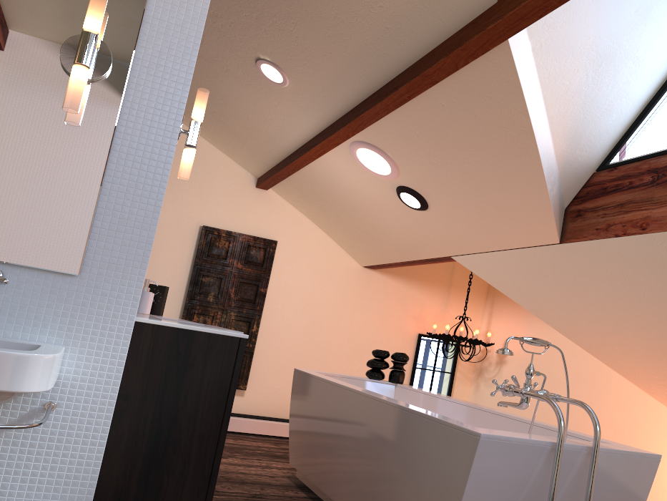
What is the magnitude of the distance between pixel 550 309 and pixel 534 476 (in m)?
1.60

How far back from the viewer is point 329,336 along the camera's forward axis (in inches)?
220

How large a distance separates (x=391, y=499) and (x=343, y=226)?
291 cm

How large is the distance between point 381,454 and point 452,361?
3.42 m

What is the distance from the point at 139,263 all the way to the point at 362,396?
158 centimetres

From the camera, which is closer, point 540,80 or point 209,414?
point 209,414

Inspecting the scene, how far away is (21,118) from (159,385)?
866 mm

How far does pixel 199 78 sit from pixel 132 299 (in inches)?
115

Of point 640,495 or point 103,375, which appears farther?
point 640,495

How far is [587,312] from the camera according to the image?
11.0 feet

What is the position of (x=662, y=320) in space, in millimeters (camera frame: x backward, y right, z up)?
(-2938, 1521, -323)

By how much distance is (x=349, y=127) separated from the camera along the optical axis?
3.53 m

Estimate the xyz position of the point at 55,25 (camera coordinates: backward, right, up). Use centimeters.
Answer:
(-171, -74, 60)

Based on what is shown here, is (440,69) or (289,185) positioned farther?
(289,185)

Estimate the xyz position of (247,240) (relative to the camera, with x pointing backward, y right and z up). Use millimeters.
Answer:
(-5318, -720, 80)

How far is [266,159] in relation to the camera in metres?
4.93

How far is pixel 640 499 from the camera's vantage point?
2.36 meters

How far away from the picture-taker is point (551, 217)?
317 centimetres

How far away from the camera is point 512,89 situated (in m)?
2.60

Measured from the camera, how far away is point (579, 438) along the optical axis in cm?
264

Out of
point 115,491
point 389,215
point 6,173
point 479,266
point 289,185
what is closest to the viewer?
point 6,173

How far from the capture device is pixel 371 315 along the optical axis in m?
5.73

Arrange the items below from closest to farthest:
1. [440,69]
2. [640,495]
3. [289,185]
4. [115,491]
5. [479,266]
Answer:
[115,491] → [640,495] → [440,69] → [479,266] → [289,185]
